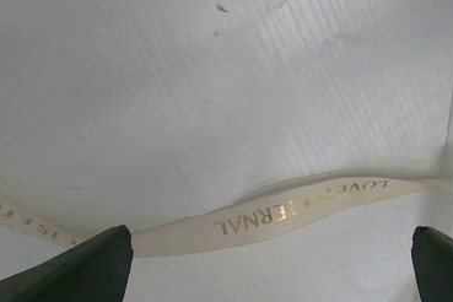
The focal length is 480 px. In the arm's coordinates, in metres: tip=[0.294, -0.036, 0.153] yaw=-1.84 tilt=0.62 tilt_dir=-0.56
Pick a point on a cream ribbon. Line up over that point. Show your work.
Cream ribbon: at (265, 217)
Going straight down, the gripper lands at: (225, 143)
Gap right in the image ≈ 0.023 m
Gap up in the image ≈ -0.048 m
Image right, in the arm's axes = (cos(yaw), sin(yaw)) = (cos(-1.84), sin(-1.84)) = (-0.266, -0.964)
Image up, in the arm's axes = (-sin(yaw), cos(yaw)) = (0.964, -0.266)
Move = gap right · image right + gap up · image up = 0.023 · (-0.266, -0.964) + (-0.048) · (0.964, -0.266) = (-0.052, -0.009) m
New position = tip + move = (0.294, -0.036) + (-0.052, -0.009) = (0.242, -0.045) m
Distance to move = √((-0.052)² + (-0.009)²) = 0.053 m
Lined up already (within 0.02 m)? 0.053 ≥ 0.02, so no
